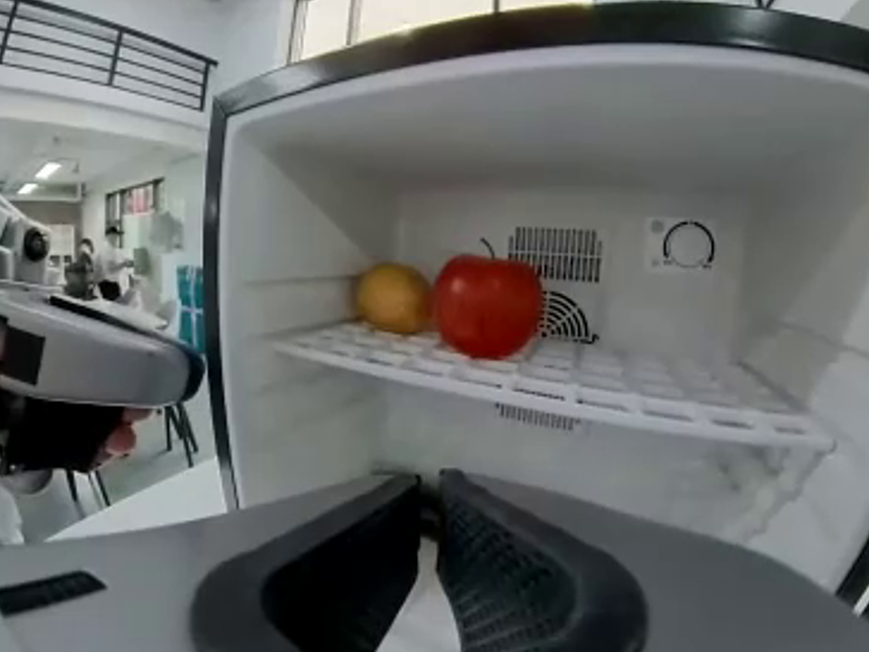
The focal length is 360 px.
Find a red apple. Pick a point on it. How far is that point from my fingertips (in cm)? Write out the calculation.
Where the fingertips would meet: at (409, 463), depth: about 10.7 cm
Red apple: at (485, 299), depth: about 22.7 cm
Forward = object depth - fingertip depth = 22.7 - 10.7 = 12.0 cm
Right of the fingertips: about 4.1 cm
Down from the fingertips: about -4.9 cm
Total distance = sqrt(forward^2 + right^2 + down^2) = sqrt(12.0^2 + 4.1^2 + (-4.9)^2) = 13.6 cm
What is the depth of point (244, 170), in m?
0.22
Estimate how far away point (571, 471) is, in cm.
33.7
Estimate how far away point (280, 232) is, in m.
0.26
